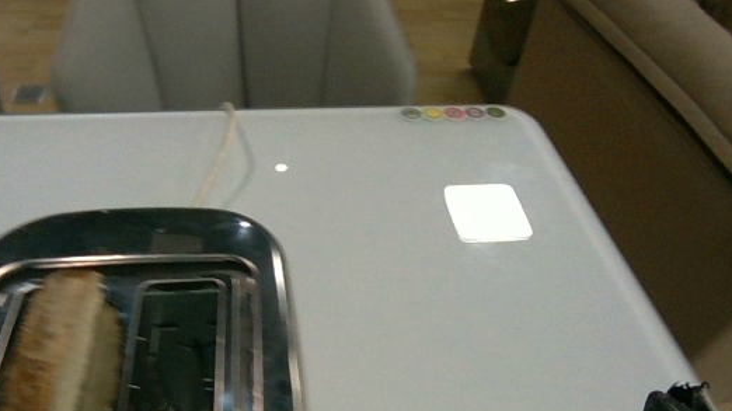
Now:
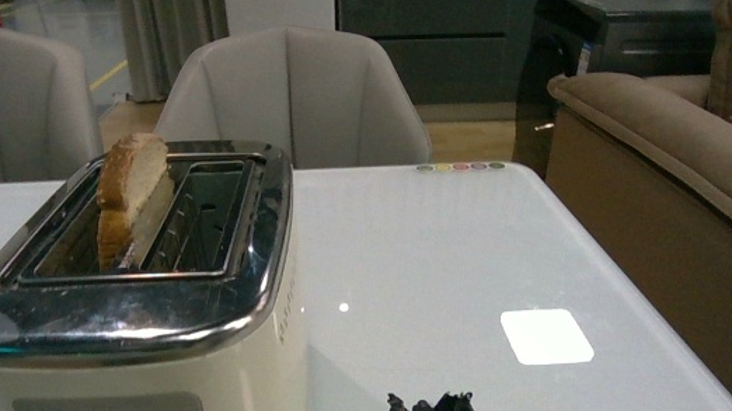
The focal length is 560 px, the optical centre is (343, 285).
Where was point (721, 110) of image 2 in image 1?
[722, 9]
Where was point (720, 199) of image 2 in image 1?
[717, 142]
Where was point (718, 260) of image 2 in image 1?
[702, 206]
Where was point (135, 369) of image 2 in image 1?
out of view
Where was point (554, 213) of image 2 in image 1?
[566, 197]
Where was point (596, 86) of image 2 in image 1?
out of view
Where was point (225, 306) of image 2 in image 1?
out of view
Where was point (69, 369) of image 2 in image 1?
out of view
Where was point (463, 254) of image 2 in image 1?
[466, 263]
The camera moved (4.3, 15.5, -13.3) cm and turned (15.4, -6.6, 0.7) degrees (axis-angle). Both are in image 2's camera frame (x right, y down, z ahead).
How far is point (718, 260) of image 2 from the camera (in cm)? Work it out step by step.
In image 1: (702, 206)
Lens distortion: small
Without the rotation = (702, 206) rotated by (-15.4, 6.6, -0.7) degrees = (799, 352)
Parallax in y = 352 − 260 = 92 px
Pixels from centre = 352 − 285 = 67 px
Depth = (focal length × move down − pixels from centre × move ahead) / parallax = (560 × 15.5 − 67 × (-13.3)) / 92 = (8680 − (-891.1)) / 92 = 9571.1 / 92 = 104.0 cm
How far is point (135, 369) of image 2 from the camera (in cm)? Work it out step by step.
In image 1: out of view, so can't triangulate
Depth by eye ≈ 22.8 cm
